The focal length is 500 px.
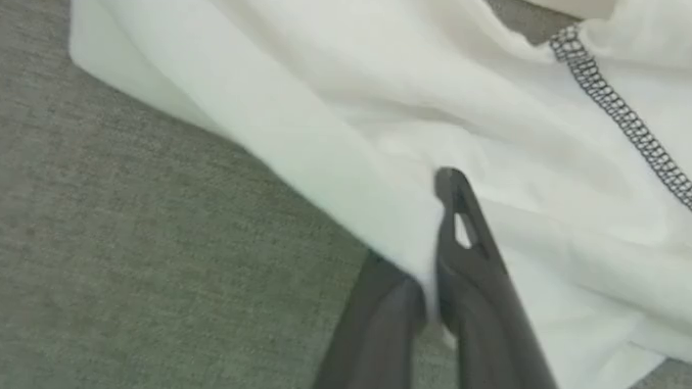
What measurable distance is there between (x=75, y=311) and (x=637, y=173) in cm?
15.9

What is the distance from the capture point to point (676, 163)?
157mm

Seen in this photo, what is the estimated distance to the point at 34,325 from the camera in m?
0.121

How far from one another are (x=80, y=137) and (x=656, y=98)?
0.173m

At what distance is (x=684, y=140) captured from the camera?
0.519ft

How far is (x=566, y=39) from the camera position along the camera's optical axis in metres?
0.142

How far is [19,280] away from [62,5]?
6.7 cm

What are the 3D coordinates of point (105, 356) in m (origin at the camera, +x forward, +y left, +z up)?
(0.122, 0.053, -0.036)

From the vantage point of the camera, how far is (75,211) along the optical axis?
125 mm

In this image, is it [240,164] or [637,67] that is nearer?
[240,164]

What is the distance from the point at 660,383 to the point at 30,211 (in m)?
0.171

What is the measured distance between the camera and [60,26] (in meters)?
0.130

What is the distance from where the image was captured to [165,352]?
124mm

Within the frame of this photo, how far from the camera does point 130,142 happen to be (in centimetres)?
12.9

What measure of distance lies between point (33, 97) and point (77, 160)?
0.019 meters

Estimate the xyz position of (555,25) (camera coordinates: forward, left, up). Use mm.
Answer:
(158, -70, 57)

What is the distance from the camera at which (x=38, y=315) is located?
12.1 centimetres

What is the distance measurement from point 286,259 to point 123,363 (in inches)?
1.64

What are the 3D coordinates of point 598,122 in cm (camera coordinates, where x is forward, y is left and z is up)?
(15.3, -8.2, 2.3)
